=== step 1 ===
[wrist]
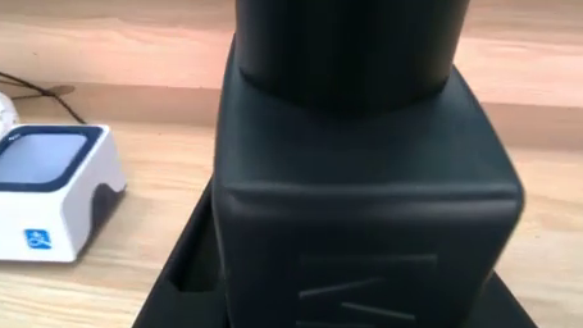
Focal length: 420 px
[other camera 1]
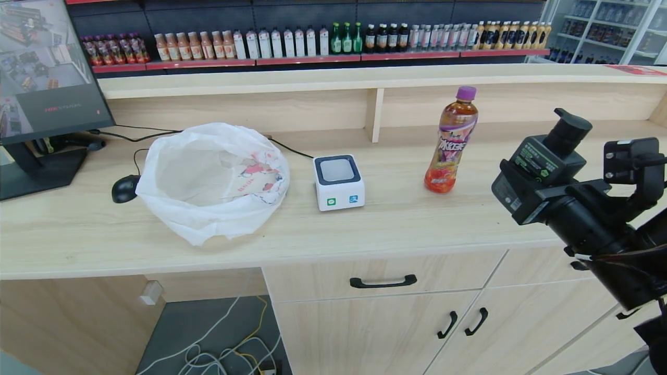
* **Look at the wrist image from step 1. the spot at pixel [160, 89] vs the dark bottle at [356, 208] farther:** The spot at pixel [160, 89].
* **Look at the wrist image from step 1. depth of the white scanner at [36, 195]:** 29.5 centimeters.
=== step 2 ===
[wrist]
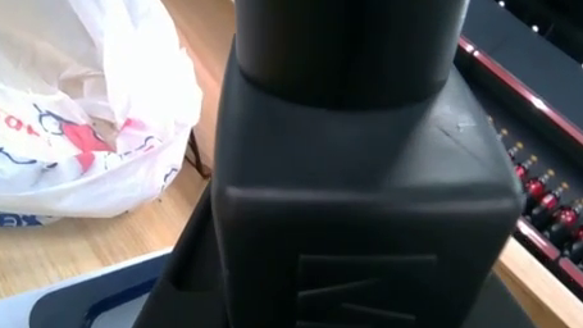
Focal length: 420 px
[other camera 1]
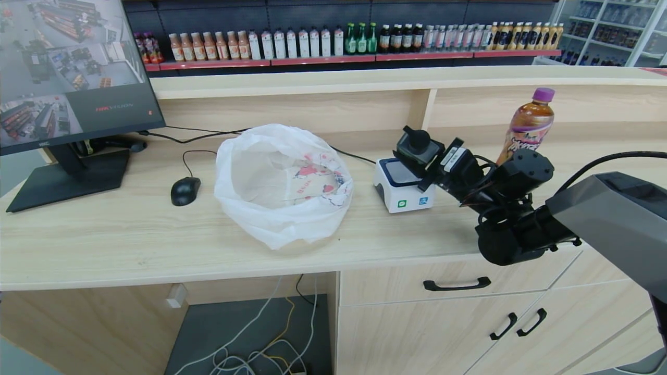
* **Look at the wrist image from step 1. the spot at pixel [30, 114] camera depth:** 57.4 centimeters.
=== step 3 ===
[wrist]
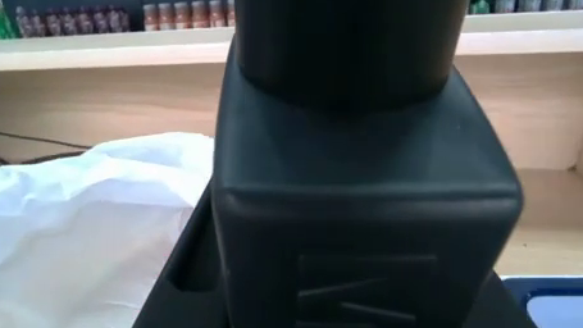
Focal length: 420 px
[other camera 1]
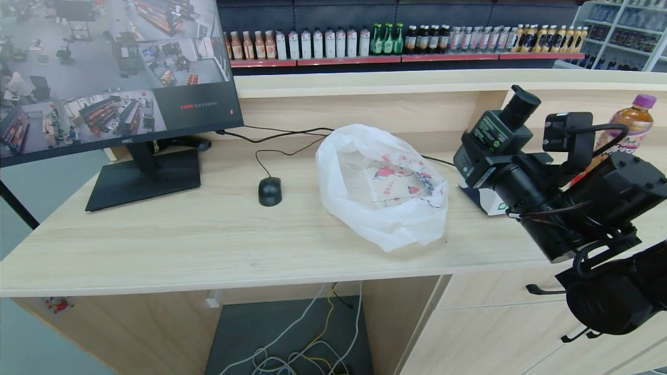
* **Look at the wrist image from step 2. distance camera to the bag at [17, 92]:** 30.6 centimeters.
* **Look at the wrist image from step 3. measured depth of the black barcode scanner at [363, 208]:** 4.9 centimeters.
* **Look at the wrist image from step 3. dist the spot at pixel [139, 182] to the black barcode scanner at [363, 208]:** 31.4 centimeters.
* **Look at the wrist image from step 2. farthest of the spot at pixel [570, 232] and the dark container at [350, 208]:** The spot at pixel [570, 232].
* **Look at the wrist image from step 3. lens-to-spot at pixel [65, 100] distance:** 56.3 centimeters.
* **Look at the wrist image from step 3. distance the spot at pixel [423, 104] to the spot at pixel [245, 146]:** 2.8 centimeters.
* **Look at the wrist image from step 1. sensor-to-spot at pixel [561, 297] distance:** 29.4 centimeters.
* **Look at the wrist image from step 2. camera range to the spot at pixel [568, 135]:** 172.6 centimeters.
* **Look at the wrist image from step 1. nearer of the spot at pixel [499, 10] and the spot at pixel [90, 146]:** The spot at pixel [90, 146].
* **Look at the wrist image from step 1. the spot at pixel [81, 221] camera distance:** 31.9 centimeters.
